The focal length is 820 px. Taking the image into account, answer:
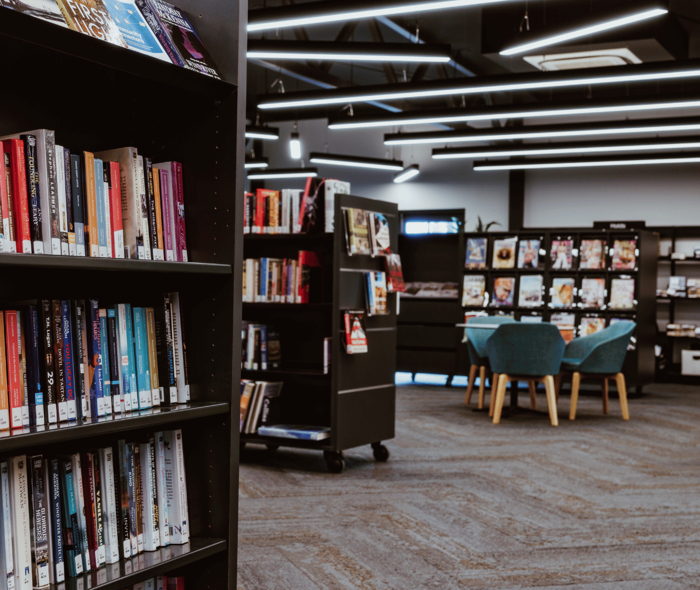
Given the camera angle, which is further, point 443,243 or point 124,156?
point 443,243

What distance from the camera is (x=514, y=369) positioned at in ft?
23.1

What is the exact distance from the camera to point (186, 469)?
6.73 feet

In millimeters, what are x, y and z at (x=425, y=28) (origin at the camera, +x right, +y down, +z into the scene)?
(813, -2888, 8940)

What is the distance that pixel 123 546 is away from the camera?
182 cm

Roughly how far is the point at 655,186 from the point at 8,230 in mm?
11026

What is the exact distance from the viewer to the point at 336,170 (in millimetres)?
13540

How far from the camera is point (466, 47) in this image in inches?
381

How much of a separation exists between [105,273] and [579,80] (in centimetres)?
470

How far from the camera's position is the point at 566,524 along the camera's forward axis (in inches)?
162

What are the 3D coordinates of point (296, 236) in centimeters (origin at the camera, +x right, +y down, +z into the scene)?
(-34, -37, 518)

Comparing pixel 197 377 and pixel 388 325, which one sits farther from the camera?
pixel 388 325

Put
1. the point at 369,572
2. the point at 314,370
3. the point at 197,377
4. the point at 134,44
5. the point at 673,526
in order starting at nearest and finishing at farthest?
the point at 134,44
the point at 197,377
the point at 369,572
the point at 673,526
the point at 314,370

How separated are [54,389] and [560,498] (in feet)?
11.9

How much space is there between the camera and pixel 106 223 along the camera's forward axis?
179cm

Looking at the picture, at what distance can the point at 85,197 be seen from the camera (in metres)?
1.73

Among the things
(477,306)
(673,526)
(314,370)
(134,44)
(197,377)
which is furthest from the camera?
(477,306)

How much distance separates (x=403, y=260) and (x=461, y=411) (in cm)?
346

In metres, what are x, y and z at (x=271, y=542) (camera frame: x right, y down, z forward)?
(-0.36, 1.13, 3.71)

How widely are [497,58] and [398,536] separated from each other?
7059mm

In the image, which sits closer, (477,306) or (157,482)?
(157,482)

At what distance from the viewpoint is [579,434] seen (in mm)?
6714

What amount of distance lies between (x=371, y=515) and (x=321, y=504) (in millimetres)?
318
